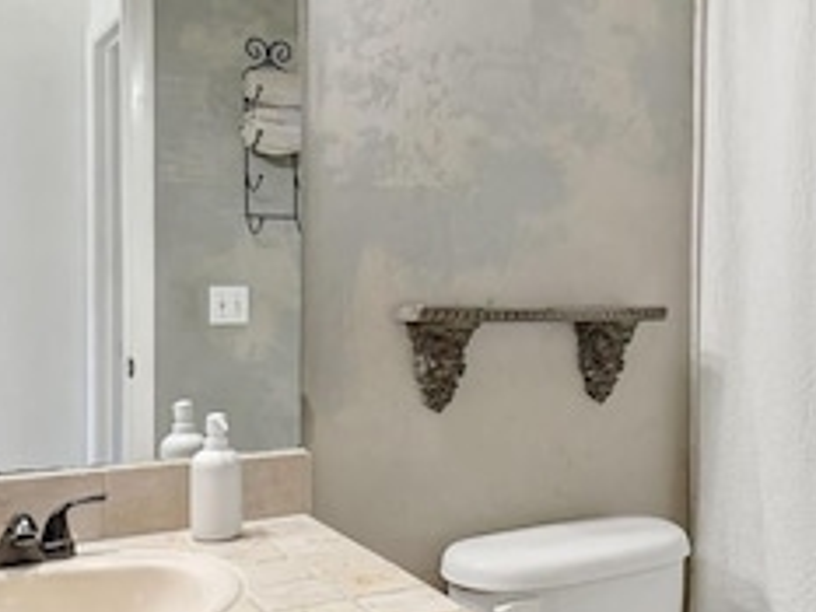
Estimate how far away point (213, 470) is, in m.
1.47
